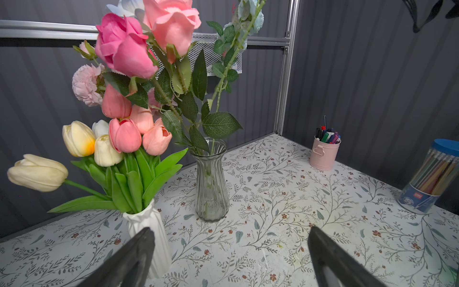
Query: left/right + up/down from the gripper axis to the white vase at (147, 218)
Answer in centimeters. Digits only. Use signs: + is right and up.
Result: (-14.8, -15.6)
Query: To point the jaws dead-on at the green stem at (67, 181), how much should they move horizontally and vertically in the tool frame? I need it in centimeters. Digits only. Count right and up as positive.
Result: (-20.6, -4.5)
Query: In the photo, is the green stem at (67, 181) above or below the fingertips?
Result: above
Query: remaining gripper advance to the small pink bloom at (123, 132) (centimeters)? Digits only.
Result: 12.6
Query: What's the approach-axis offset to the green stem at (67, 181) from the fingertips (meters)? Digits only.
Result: 0.099
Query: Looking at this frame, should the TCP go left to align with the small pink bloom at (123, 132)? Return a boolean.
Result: true
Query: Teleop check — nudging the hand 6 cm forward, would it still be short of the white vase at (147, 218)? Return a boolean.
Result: true
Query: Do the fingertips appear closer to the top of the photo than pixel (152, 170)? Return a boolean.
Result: false
